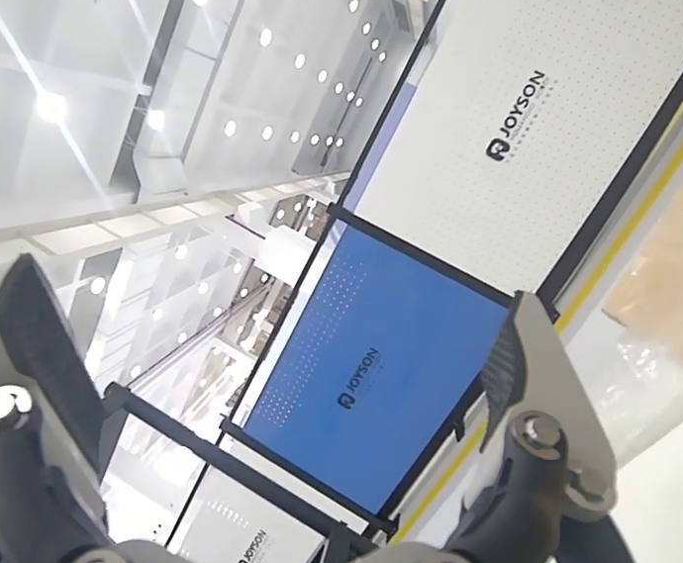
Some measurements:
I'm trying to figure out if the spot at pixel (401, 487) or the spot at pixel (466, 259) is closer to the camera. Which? the spot at pixel (466, 259)
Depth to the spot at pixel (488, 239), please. 2.3 m
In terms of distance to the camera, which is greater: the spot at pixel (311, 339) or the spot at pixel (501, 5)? the spot at pixel (311, 339)
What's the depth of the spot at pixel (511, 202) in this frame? 2.2 m
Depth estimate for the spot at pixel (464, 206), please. 2.3 m
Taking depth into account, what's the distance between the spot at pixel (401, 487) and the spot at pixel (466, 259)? 1.3 m
